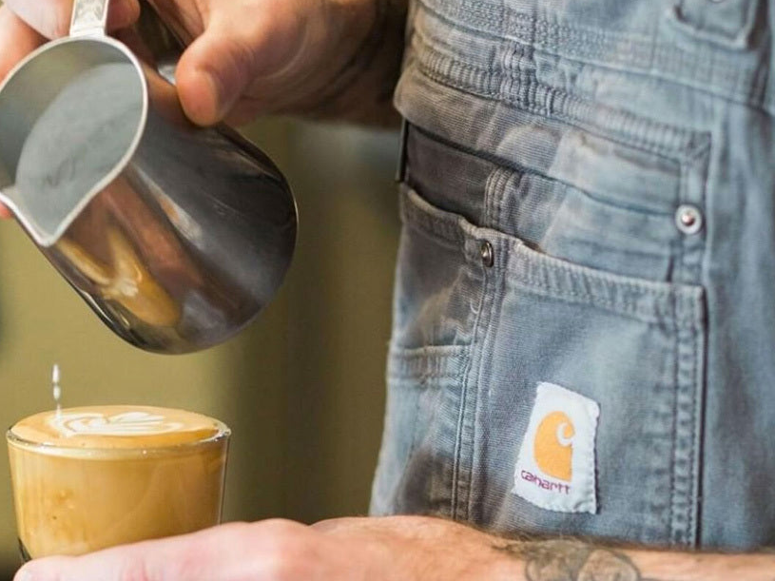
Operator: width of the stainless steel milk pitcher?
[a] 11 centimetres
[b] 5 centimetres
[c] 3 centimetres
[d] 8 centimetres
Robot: d
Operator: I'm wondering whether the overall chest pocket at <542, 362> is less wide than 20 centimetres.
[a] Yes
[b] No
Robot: a
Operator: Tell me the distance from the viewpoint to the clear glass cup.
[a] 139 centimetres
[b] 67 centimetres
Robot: b
